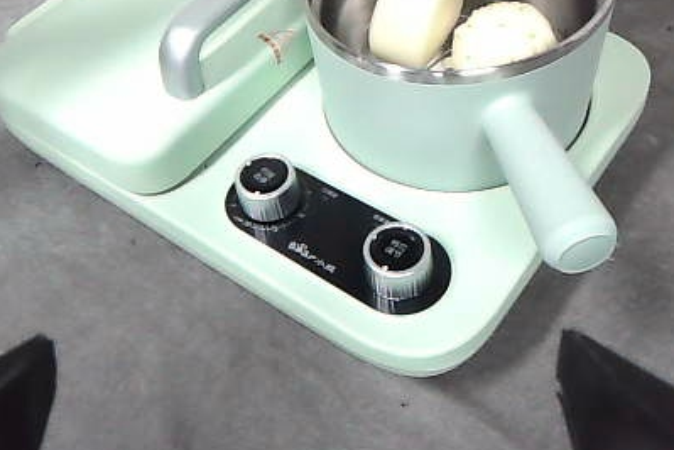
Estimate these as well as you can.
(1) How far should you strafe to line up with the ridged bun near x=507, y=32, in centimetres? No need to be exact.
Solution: It comes to 10 centimetres to the right.
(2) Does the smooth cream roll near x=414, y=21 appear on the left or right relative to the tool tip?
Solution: The answer is right.
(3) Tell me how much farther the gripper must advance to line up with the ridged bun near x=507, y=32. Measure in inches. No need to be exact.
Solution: 11 inches forward.
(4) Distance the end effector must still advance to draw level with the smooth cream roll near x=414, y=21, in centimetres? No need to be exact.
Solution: Around 30 centimetres to go.
